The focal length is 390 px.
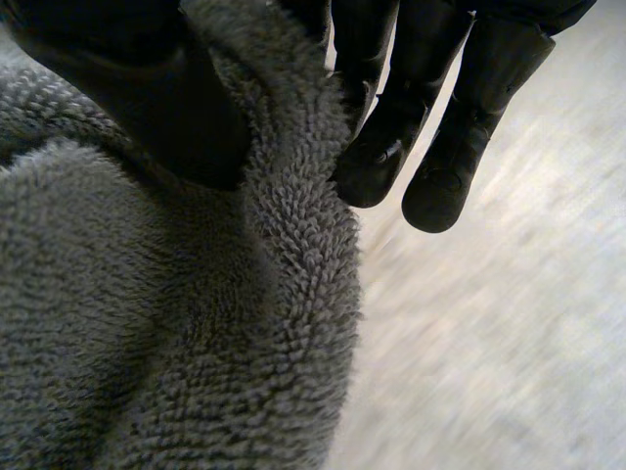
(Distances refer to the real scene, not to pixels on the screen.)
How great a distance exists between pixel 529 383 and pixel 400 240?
0.923ft

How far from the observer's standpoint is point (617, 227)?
62.3 cm

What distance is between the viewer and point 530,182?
0.69m

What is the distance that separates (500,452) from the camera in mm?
481

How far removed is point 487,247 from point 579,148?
0.944 ft

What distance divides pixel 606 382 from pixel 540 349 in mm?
83

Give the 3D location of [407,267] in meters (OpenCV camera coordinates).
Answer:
(0.162, 0.060, 0.640)

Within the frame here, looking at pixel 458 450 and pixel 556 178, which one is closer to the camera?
pixel 458 450

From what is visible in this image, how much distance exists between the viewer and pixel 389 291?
0.62 metres

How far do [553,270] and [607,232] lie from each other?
0.12 meters

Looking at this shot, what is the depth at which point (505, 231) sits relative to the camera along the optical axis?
25.64 inches

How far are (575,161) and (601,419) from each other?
44.5 cm

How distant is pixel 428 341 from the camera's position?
1.867 ft

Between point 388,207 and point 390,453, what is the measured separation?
0.40 metres

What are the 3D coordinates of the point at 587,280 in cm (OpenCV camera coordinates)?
(42.6, 7.5, 58.5)

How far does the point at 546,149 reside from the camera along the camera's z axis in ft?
2.38

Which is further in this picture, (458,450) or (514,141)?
(514,141)

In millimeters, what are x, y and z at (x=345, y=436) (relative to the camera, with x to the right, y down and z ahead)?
(48, 274, 514)

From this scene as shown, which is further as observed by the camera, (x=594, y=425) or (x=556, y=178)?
(x=556, y=178)

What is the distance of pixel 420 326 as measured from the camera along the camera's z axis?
58.3 centimetres

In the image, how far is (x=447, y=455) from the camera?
1.597 feet
